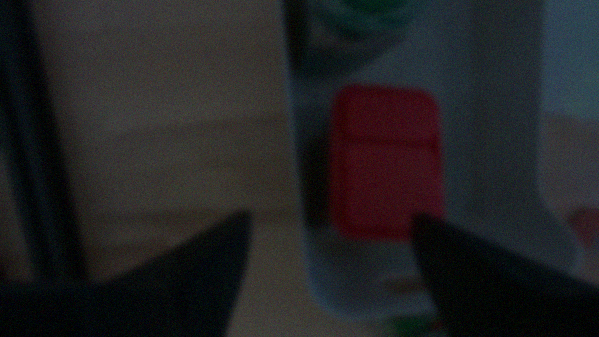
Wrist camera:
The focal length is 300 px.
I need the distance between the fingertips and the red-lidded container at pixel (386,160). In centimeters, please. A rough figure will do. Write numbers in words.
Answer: Four centimetres.
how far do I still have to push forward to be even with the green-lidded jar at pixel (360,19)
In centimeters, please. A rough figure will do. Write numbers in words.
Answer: One centimetre.
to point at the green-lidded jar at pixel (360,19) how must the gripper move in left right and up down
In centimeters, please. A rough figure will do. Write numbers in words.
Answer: Right by one centimetre, up by seven centimetres.
